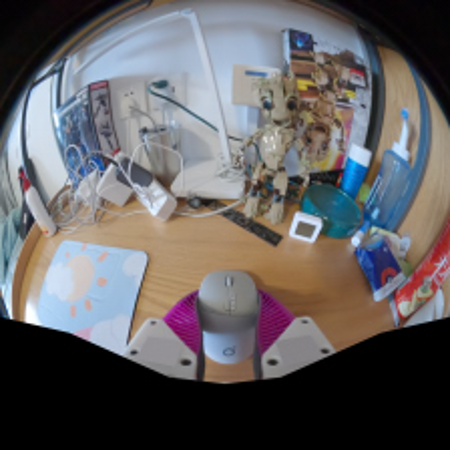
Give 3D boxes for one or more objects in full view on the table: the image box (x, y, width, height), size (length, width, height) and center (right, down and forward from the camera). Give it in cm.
- white square digital clock: [289, 211, 34, 32], [4.5, 1.4, 4.5], [12.0, 0.6, 24.2] cm

